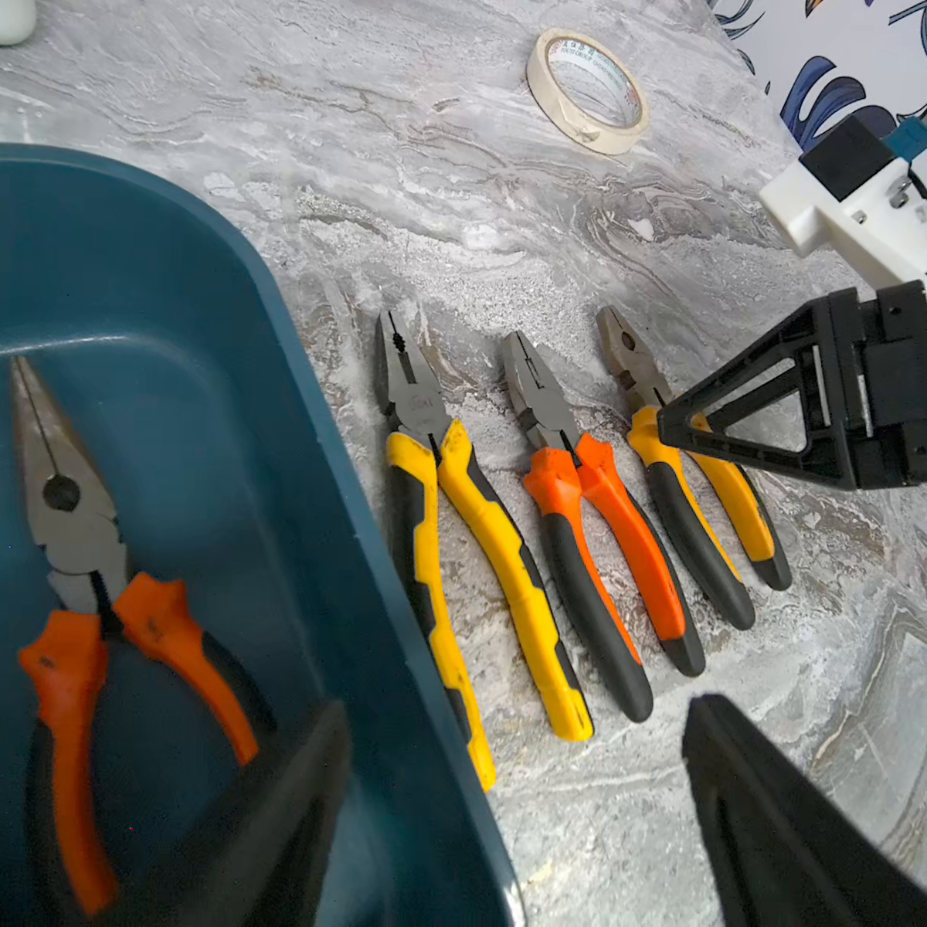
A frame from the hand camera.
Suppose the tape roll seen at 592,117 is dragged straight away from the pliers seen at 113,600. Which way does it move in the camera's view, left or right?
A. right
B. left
A.
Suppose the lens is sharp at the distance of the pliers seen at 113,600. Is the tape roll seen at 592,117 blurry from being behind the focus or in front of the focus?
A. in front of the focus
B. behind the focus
B.
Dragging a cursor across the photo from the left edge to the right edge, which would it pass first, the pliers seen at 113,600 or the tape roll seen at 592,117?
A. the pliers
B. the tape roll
A.
